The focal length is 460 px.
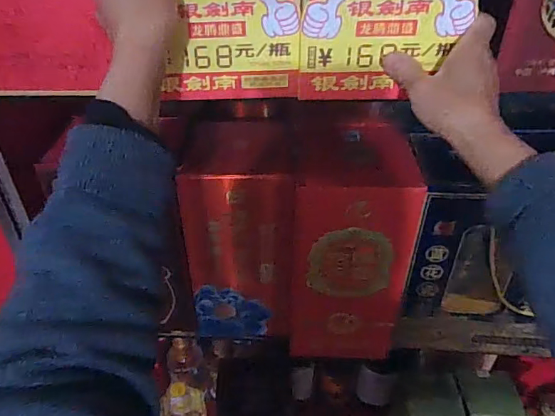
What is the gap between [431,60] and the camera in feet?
1.324

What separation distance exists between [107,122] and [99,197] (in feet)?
0.175

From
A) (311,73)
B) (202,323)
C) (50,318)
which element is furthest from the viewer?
(202,323)

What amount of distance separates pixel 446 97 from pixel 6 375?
1.151 ft

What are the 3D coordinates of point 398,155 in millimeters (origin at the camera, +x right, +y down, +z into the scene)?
(130, -57, 511)

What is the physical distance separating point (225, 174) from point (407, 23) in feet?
0.724

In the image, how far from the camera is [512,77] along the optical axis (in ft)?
1.393

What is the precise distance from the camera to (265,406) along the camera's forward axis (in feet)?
2.438

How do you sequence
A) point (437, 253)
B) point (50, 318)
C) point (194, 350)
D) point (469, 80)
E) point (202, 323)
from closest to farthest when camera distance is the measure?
point (50, 318) < point (469, 80) < point (437, 253) < point (202, 323) < point (194, 350)

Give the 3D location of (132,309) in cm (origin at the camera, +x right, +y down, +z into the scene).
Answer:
(-9.4, 6.6, 29.4)

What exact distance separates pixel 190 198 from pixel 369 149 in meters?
0.209

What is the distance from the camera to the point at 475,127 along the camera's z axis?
1.155 ft

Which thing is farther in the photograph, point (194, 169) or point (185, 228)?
point (185, 228)

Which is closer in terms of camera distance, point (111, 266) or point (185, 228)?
point (111, 266)

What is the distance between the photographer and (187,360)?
0.866 metres

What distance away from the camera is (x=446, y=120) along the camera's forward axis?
1.184ft

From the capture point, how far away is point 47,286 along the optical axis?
262 mm

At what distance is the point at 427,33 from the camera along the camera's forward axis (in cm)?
39.0

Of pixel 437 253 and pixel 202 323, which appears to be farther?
pixel 202 323

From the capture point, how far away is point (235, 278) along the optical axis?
60.7 centimetres

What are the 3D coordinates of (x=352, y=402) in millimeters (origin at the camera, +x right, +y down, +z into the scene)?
(146, 384, 923)

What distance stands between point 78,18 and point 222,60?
0.128 metres

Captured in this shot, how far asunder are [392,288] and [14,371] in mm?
415
